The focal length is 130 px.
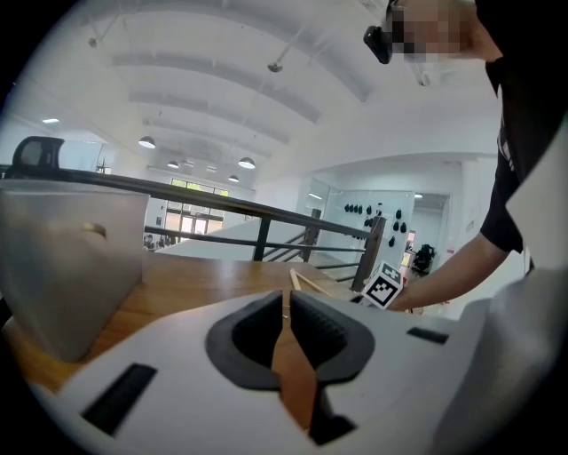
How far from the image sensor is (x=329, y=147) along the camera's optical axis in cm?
260.9

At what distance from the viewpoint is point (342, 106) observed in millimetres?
2277

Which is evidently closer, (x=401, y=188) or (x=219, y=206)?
(x=219, y=206)

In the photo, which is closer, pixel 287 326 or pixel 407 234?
pixel 287 326

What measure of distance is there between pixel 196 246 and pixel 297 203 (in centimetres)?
290.1

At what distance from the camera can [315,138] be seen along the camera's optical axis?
3.067m

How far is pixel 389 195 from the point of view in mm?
3174

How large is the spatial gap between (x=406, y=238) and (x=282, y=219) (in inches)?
140.61

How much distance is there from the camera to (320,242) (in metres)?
5.031

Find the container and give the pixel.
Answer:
(63, 266)

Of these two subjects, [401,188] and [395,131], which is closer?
[395,131]

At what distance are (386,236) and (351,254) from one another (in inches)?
48.68

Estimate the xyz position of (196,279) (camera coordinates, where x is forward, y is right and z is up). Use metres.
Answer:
(0.372, -0.286, -0.174)

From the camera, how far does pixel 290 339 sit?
242mm

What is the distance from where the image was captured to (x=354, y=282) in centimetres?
163.7

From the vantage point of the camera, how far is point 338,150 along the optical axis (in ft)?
7.775

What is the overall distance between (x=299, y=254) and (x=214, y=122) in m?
4.921

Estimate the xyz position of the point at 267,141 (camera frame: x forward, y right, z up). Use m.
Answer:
(4.485, -0.636, 3.143)
